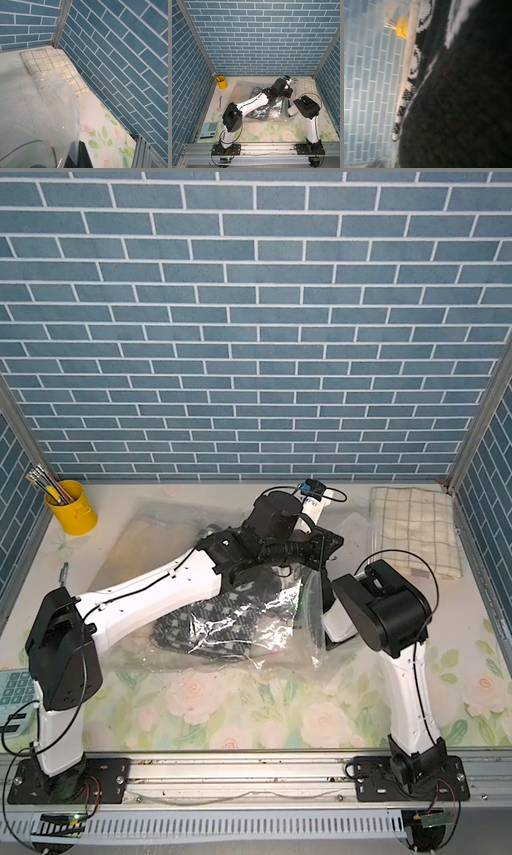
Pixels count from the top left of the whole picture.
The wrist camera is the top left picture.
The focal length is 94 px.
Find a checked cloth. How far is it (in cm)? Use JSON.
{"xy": [56, 68], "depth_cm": 42.4}
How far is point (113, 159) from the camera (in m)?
0.387
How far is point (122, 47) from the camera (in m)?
0.399
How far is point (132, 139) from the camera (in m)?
0.492
